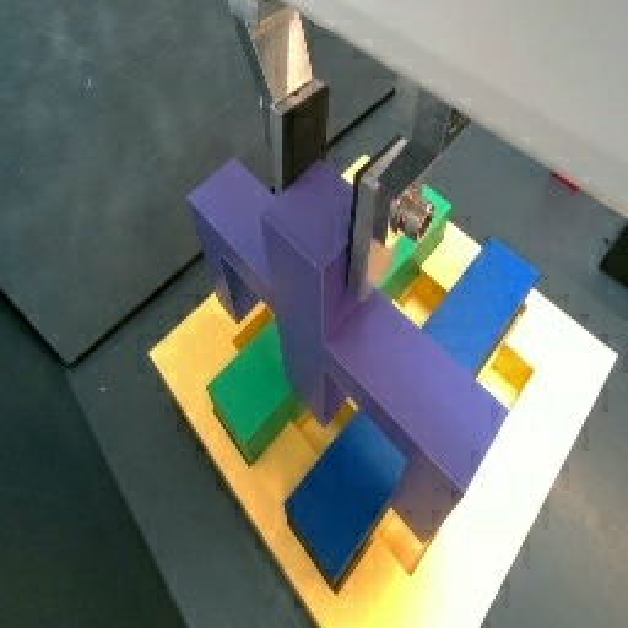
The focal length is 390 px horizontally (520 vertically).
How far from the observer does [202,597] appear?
0.817ft

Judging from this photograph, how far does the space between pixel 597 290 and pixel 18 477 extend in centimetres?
45.0

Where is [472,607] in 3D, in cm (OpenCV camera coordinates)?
(8.6, 11.3, 19.7)

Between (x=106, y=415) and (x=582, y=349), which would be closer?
(x=582, y=349)

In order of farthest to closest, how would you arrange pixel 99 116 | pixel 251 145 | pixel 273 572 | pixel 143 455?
pixel 251 145 → pixel 99 116 → pixel 143 455 → pixel 273 572

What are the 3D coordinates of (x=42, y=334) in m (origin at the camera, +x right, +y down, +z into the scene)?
(-0.216, 0.011, 0.311)

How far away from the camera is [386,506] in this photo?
0.202 m

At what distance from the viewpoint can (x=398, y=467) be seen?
203mm

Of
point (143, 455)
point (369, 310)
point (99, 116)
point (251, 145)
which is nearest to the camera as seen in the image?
point (369, 310)

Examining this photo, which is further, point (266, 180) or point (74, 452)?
point (266, 180)

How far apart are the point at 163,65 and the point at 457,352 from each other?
30.9 centimetres

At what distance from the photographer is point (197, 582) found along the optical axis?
0.829 feet

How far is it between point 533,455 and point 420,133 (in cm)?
19.1

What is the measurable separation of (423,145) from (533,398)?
0.634 feet

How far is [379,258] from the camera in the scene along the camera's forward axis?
133 millimetres

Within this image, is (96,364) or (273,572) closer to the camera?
(273,572)

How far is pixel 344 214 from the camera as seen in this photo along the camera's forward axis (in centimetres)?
14.3

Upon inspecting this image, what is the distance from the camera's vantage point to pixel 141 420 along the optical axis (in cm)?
30.5

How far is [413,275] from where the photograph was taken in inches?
11.71

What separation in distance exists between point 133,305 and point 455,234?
28.0cm

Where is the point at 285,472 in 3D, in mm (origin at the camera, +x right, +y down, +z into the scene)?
(-13, 70, 231)

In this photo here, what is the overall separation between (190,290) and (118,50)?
165mm

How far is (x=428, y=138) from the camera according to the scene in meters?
0.105
